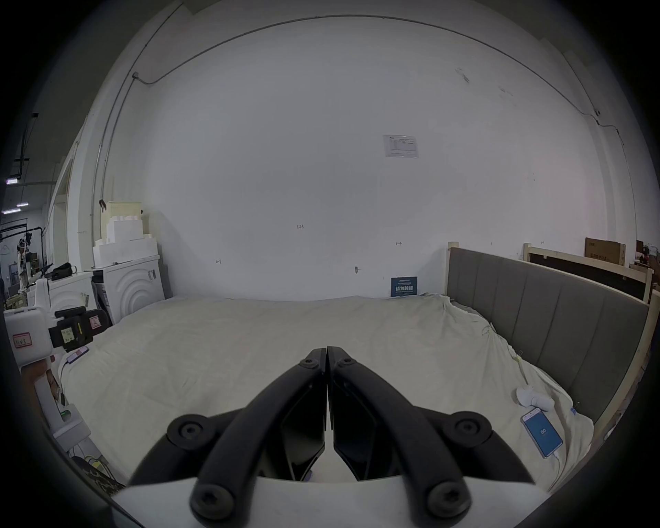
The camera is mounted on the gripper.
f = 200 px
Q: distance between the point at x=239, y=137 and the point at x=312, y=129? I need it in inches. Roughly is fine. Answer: 21
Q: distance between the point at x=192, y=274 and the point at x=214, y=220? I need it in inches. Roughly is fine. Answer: 20
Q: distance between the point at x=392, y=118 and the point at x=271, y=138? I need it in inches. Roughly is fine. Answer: 33
